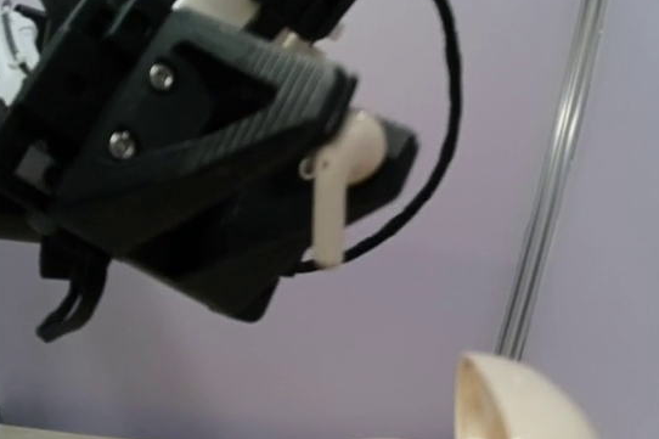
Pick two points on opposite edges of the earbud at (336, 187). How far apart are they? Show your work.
Actual size ≈ 2.8 cm
Edges: (313, 243), (368, 113)
Size in the image = √((368 - 313)² + (243 - 113)²) = 141 px
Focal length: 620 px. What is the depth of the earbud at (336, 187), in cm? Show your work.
Distance from the camera = focal length × actual size / size in the image = 620 × 2.8 / 141 = 12.3 cm
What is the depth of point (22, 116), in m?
0.151
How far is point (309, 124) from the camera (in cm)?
11.3
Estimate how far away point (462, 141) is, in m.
0.901
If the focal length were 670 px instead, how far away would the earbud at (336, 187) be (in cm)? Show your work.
Distance from the camera = focal length × actual size / size in the image = 670 × 2.8 / 141 = 13.3 cm
